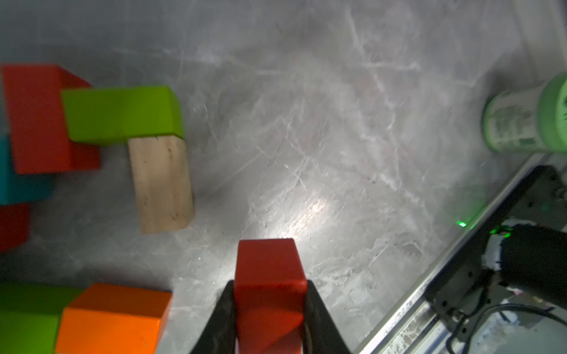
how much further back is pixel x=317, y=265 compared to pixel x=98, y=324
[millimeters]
~56 mm
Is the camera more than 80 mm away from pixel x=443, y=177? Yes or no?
yes
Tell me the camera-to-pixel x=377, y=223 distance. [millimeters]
~192 mm
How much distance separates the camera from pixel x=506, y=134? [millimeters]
~186 mm
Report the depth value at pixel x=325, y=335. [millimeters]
~63 mm
